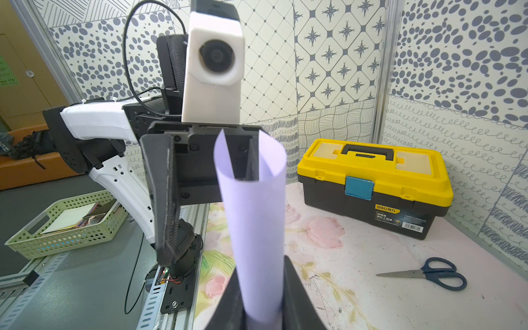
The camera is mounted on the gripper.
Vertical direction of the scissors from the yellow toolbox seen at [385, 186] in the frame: down
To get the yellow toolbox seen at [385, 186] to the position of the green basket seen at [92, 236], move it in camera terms 87.6 centimetres to the left, 18.1 centimetres down and 17.2 centimetres forward.
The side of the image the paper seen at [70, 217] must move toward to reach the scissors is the right.
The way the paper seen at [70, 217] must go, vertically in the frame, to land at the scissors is down.
